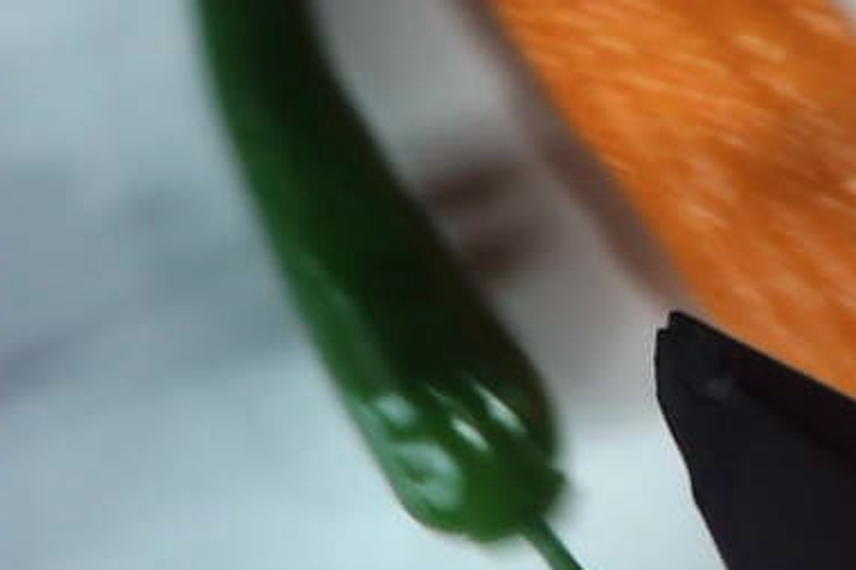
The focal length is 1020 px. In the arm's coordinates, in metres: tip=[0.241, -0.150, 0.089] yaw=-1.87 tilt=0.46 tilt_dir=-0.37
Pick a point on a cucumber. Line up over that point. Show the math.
Cucumber: pixel (345, 190)
Where the gripper would land: (311, 335)
Error right in the image ≈ 0.006 m
Error up in the image ≈ 0.023 m
Image right, in the arm's axes = (cos(yaw), sin(yaw)) = (cos(-1.87), sin(-1.87)) = (-0.295, -0.956)
Image up, in the arm's axes = (-sin(yaw), cos(yaw)) = (0.956, -0.295)
Move = error right × image right + error up × image up = 0.006 × (-0.295, -0.956) + 0.023 × (0.956, -0.295) = (0.020, -0.013) m
Goal = tip + move = (0.241, -0.150) + (0.020, -0.013) = (0.261, -0.163) m
Distance to move = √(0.020² + (-0.013)²) = 0.024 m
Lined up before the move (within 0.02 m)? 0.024 ≥ 0.02, so no
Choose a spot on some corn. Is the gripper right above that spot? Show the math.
Corn: pixel (708, 120)
Where the gripper would land: (311, 335)
Error right in the image ≈ 0.062 m
Error up in the image ≈ 0.033 m
Image right, in the arm's axes = (cos(yaw), sin(yaw)) = (cos(-1.87), sin(-1.87)) = (-0.295, -0.956)
Image up, in the arm's axes = (-sin(yaw), cos(yaw)) = (0.956, -0.295)
Move = error right × image right + error up × image up = 0.062 × (-0.295, -0.956) + 0.033 × (0.956, -0.295) = (0.013, -0.069) m
Goal = tip + move = (0.241, -0.150) + (0.013, -0.069) = (0.254, -0.219) m
Distance to move = √(0.013² + (-0.069)²) = 0.070 m
Lined up (within 0.02 m)? 0.070 ≥ 0.02, so no
